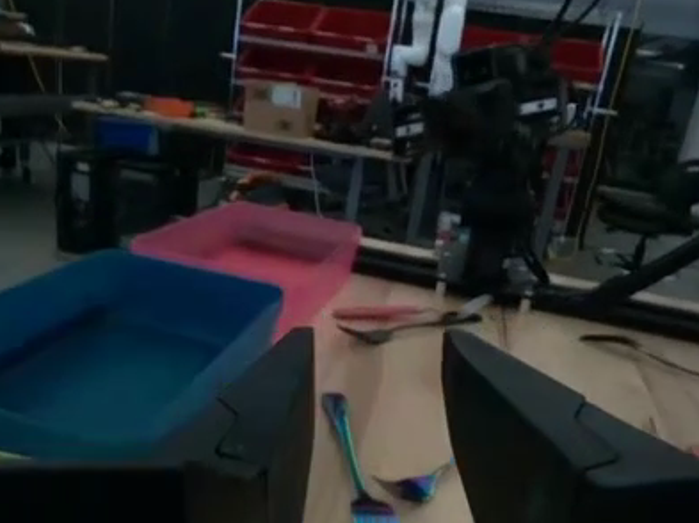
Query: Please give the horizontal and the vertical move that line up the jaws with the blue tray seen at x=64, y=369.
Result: Shift 22.6 centimeters to the left and 17.7 centimeters down.
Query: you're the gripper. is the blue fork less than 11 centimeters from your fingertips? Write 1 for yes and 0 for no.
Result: 0
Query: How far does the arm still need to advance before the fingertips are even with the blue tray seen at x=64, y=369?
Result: The blue tray seen at x=64, y=369: 29.3 centimeters.
